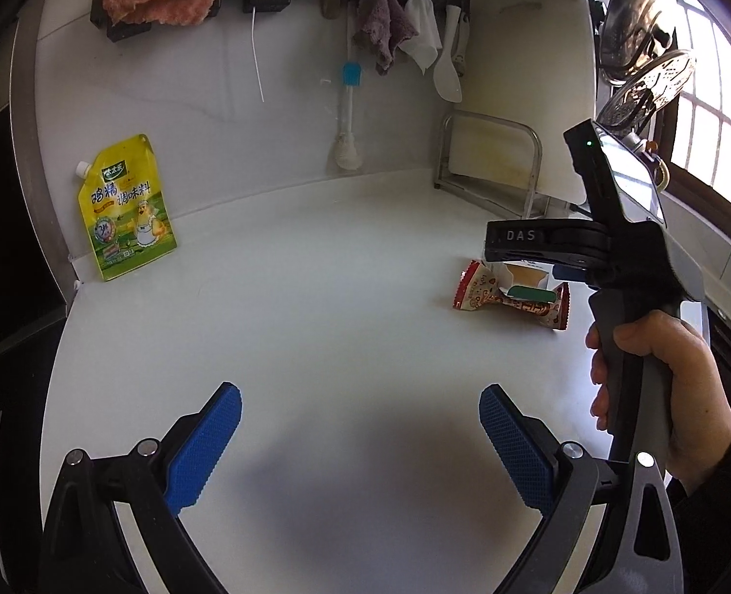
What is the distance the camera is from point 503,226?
0.593ft

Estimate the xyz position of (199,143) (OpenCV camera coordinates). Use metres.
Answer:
(-0.226, -0.212, 0.324)

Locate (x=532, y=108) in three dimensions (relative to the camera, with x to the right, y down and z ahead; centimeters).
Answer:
(26.0, -29.4, 34.3)

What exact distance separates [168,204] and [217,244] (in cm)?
10.0

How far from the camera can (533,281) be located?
23.9 cm

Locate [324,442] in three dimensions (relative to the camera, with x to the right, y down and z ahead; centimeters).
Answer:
(-2.6, 9.0, 16.9)

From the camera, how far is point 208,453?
7.8 cm

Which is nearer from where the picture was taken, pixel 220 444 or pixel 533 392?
pixel 220 444

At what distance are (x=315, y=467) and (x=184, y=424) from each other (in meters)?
0.10

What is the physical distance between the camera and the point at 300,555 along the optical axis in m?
0.11

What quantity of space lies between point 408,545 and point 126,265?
1.432ft

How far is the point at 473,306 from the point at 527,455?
0.683 feet

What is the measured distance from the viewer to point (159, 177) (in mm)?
313

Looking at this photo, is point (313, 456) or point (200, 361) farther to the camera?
point (200, 361)

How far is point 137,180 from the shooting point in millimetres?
288

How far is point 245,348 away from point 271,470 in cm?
10.7

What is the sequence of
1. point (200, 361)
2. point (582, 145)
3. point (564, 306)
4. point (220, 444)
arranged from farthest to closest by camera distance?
point (564, 306) > point (200, 361) > point (582, 145) > point (220, 444)

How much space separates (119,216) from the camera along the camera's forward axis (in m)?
0.29

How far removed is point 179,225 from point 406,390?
375 millimetres

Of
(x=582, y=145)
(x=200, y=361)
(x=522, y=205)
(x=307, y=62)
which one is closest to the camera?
(x=582, y=145)

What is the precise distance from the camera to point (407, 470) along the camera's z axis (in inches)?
6.09

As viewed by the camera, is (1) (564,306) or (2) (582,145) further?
(1) (564,306)

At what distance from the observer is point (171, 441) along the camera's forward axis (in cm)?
6.7
